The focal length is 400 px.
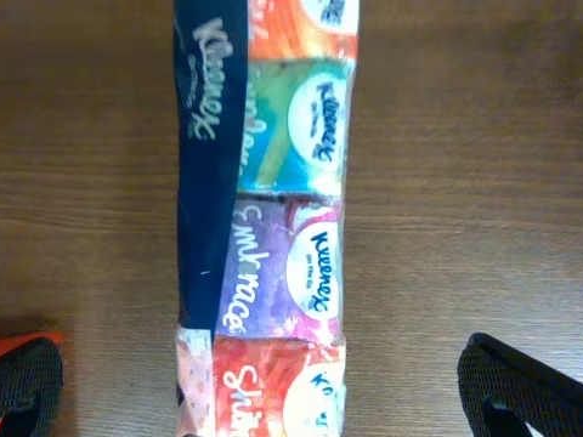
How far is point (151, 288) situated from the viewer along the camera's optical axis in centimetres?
21.2

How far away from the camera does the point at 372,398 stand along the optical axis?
21.2 cm

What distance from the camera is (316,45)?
14.9cm

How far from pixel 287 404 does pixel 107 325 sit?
0.397 ft

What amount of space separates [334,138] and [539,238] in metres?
0.131

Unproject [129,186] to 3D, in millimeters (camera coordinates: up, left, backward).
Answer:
(18, 89, -211)

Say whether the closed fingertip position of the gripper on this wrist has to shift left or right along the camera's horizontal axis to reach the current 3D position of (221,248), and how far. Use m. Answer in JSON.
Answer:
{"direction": "left", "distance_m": 0.020}

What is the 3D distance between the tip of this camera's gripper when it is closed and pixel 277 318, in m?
0.052

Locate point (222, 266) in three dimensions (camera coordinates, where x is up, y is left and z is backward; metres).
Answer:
(-0.018, 0.026, -0.146)

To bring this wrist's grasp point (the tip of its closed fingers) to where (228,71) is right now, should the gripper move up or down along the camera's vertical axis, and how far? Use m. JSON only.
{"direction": "up", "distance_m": 0.089}

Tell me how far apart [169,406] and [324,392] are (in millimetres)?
108

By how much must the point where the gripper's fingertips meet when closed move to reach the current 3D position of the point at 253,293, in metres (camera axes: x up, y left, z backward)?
(0.006, 0.008, -0.052)

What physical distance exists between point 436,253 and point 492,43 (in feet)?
0.361

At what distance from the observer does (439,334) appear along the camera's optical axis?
210mm

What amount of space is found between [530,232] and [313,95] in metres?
0.139

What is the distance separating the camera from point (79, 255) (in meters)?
0.213

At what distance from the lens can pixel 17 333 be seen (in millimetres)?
215

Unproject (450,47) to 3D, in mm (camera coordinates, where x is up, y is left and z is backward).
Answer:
(87, -80, -204)

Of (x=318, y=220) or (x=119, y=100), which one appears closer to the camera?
(x=318, y=220)

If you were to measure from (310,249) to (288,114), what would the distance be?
51 mm

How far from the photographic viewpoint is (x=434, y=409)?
0.692ft

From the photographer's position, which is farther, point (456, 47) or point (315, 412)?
point (456, 47)

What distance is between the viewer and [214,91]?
0.480 ft

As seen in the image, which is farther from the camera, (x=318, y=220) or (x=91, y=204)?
(x=91, y=204)

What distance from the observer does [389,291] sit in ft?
0.687
